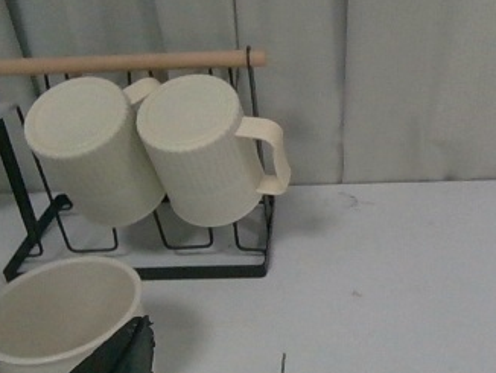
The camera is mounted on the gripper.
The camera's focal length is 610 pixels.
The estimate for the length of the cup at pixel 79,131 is 11.8 cm.
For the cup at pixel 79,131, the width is 7.0 cm.
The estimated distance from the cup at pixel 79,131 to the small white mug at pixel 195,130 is 8.2 cm.
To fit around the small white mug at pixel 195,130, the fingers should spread 8.6 cm.
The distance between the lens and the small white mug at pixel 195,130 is 42.6 cm.
